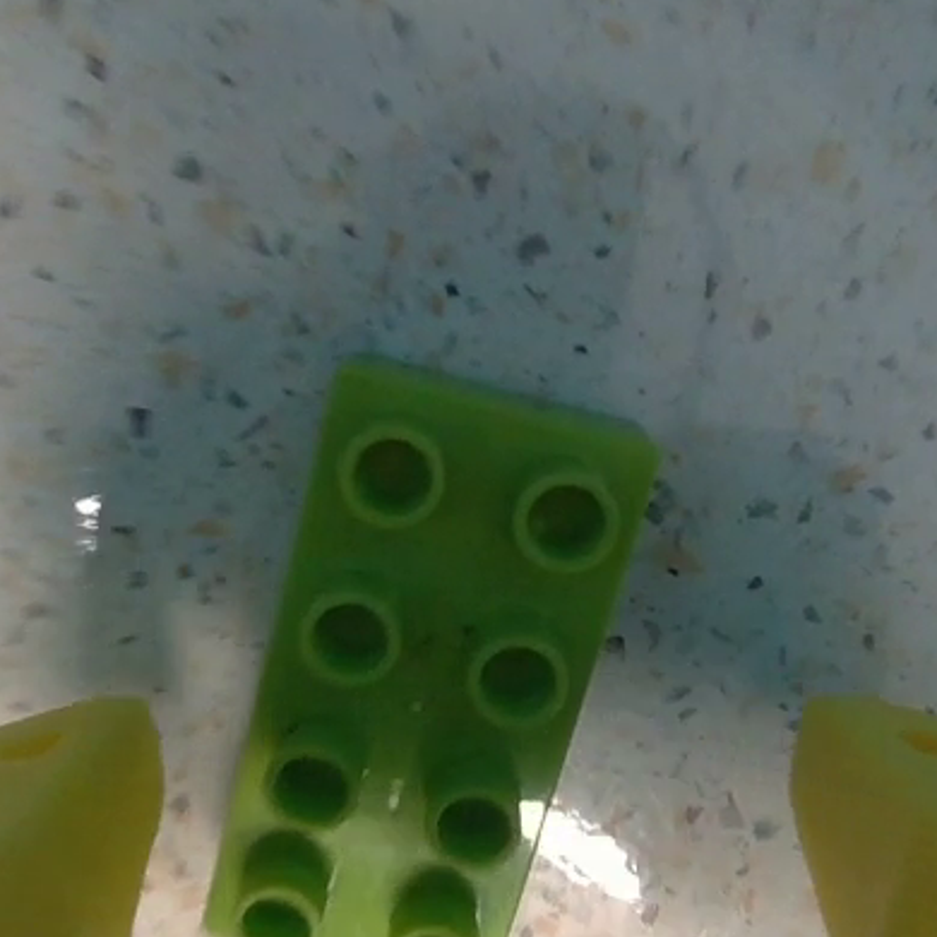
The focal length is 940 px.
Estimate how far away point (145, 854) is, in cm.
9.1
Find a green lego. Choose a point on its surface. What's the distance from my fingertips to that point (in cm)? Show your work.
Where the fingertips would meet: at (474, 743), depth ≈ 9.3 cm
Green lego: at (469, 517), depth ≈ 8.8 cm
Ahead = object depth − fingertip depth = 8.8 − 9.3 = -0.5 cm
Right of the fingertips ≈ 0.0 cm
Down from the fingertips ≈ -2.3 cm
Distance = √(ahead² + right² + down²) = √((-0.5)² + 0.0² + (-2.3)²) = 2.4 cm
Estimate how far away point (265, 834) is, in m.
0.096
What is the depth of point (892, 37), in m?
0.089
